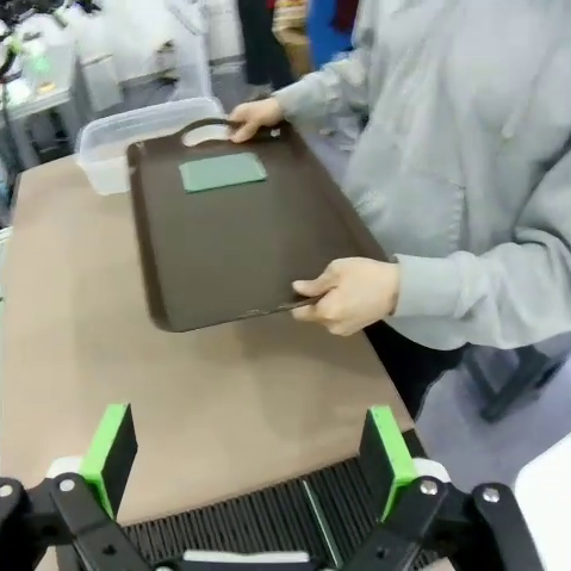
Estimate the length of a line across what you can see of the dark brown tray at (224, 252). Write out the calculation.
True span ≈ 28.3 cm
Opposite edges: (137, 237), (343, 194)
Span in pixels = sqrt((343 - 137)^2 + (237 - 194)^2) = 210 px
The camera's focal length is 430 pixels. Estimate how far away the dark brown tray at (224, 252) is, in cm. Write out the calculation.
Distance = focal length * true span / span in pixels = 430 * 28.3 / 210 = 57.9 cm
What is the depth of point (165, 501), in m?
0.512
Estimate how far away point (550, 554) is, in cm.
39.8
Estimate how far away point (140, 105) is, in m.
2.914
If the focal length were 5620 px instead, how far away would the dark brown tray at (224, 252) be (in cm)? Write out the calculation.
Distance = focal length * true span / span in pixels = 5620 * 28.3 / 210 = 757.4 cm
